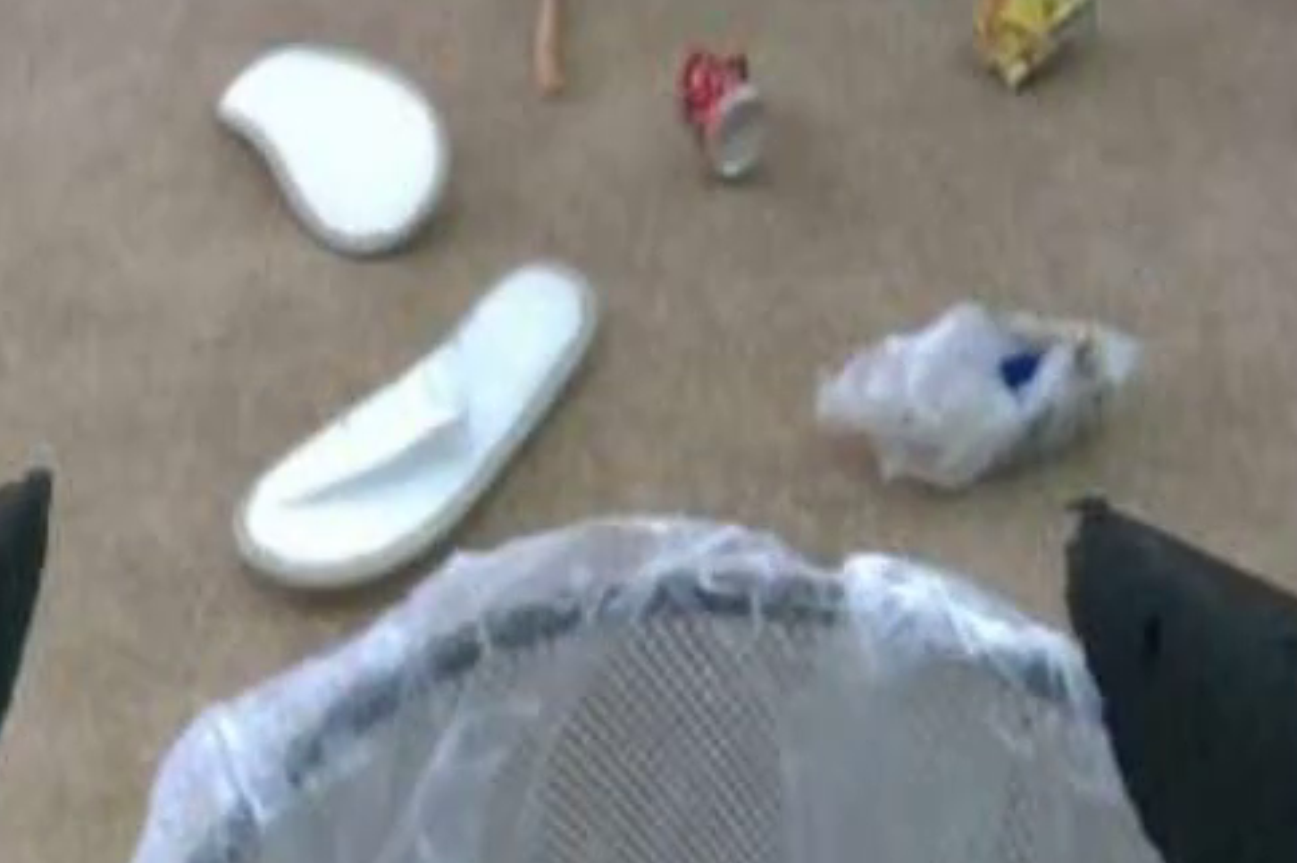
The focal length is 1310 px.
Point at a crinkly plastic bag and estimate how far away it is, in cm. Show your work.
Position in the image: (971, 395)
Edges: (871, 441), (1112, 330)
Apparent size = √((1112 - 871)² + (441 - 330)²) = 265 px
True size ≈ 13.7 cm
Depth = focal length · true size / apparent size = 1310 · 13.7 / 265 = 67.7 cm
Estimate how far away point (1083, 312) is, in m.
0.777
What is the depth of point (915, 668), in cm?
27.5
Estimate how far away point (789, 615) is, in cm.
28.1
